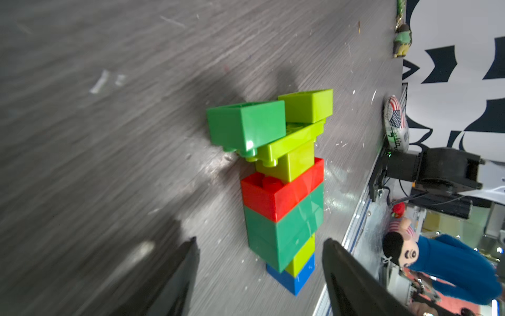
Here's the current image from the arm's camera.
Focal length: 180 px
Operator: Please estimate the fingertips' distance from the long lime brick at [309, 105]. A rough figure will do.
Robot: 3 inches
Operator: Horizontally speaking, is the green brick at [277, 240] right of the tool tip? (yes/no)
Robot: yes
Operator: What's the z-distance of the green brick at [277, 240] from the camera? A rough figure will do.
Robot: 4 inches
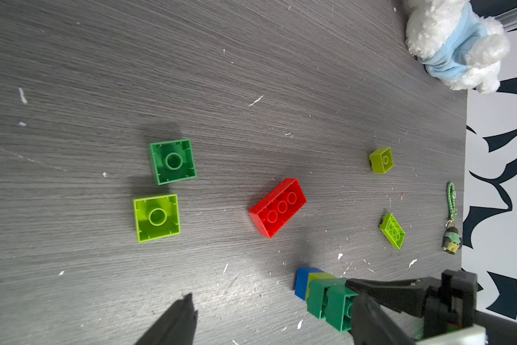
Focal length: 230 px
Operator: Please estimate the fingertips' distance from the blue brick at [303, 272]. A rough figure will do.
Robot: 8 inches
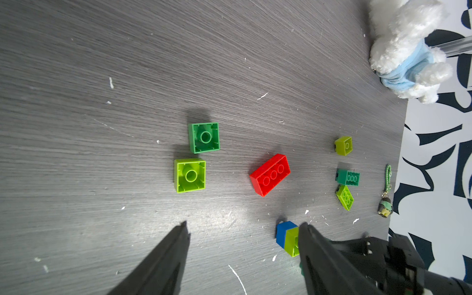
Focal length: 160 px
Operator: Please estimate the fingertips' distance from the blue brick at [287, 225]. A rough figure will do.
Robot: 9 inches
